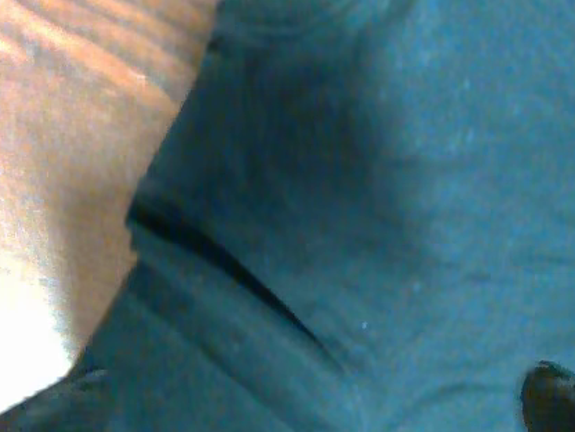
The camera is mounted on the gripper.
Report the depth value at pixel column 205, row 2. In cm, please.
Estimated at 18.8 cm.

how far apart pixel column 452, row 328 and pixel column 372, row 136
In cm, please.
9.8 cm or so.

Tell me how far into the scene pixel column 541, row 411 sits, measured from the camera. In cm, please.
It's about 8.3 cm away.

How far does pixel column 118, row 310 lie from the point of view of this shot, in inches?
Somewhere near 6.5 in.

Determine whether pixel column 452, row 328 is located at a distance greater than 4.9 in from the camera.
yes

